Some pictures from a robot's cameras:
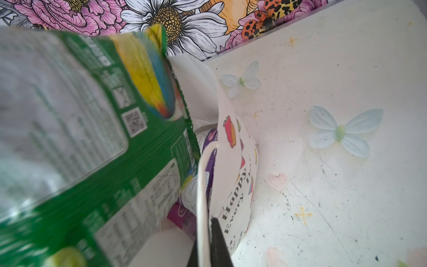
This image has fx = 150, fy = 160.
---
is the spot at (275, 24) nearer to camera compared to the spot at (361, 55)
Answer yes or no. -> No
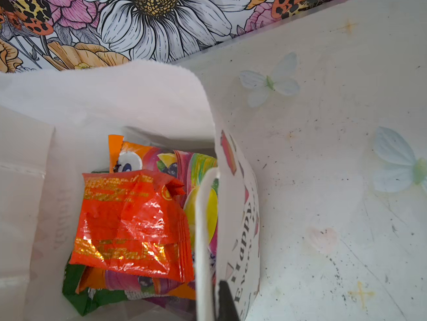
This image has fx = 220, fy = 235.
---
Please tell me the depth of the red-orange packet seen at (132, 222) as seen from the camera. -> 15.9 centimetres
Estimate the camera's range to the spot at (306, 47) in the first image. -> 34.9 centimetres
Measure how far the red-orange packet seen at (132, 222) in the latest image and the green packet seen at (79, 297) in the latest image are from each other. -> 10.1 centimetres
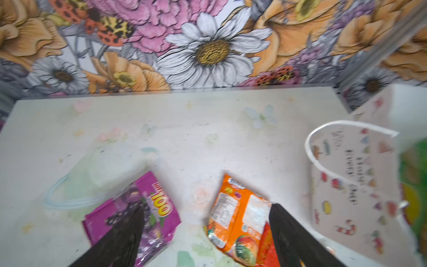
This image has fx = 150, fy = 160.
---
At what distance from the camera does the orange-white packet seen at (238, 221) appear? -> 33.3 centimetres
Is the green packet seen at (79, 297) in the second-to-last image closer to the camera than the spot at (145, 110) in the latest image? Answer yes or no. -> Yes
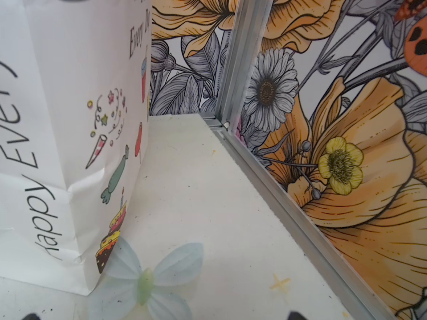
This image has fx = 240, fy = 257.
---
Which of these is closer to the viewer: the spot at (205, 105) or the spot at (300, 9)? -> The spot at (300, 9)
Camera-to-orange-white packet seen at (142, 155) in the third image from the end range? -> 20.1 centimetres
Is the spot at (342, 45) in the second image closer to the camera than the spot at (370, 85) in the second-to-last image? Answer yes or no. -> Yes
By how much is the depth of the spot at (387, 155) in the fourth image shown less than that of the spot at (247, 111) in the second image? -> 9.5 centimetres
